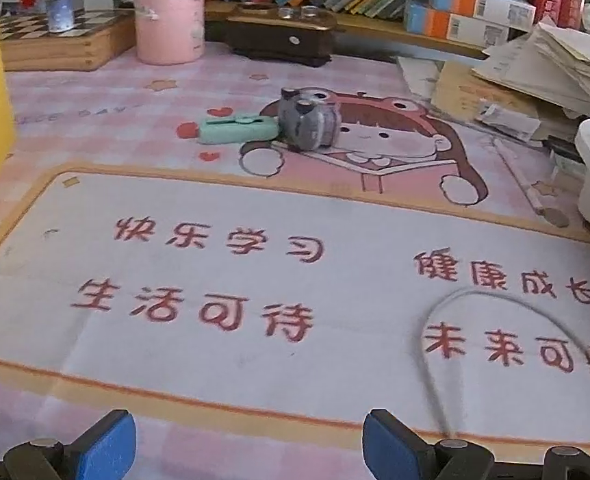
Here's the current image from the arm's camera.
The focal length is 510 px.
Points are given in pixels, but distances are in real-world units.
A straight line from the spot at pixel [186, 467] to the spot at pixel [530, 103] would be 56.6 cm long.
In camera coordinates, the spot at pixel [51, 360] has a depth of 23.5 cm.
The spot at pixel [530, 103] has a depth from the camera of 56.8 cm.
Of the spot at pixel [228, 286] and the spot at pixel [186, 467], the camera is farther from the spot at pixel [228, 286].
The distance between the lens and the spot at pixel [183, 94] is 51.1 cm.
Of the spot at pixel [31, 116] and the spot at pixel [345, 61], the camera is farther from the spot at pixel [345, 61].
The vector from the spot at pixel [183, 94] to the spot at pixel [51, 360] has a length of 34.9 cm.
